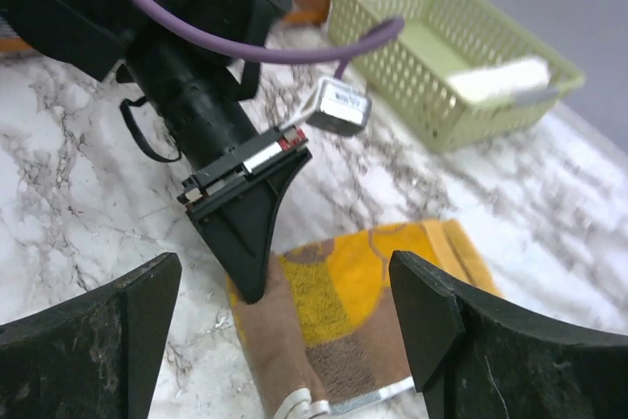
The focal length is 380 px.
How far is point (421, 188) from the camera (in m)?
0.413
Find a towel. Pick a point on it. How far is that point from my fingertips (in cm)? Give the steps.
Where the fingertips would meet: pixel (285, 258), depth ≈ 14.9 cm
Towel: pixel (319, 331), depth ≈ 28.7 cm
Ahead = object depth - fingertip depth = 28.7 - 14.9 = 13.8 cm
Right of the fingertips ≈ 2.0 cm
Down from the fingertips ≈ 7.2 cm
Straight-line distance = √(ahead² + right² + down²) = √(13.8² + 2.0² + 7.2²) = 15.7 cm
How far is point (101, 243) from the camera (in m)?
0.311
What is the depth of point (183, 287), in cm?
30.0
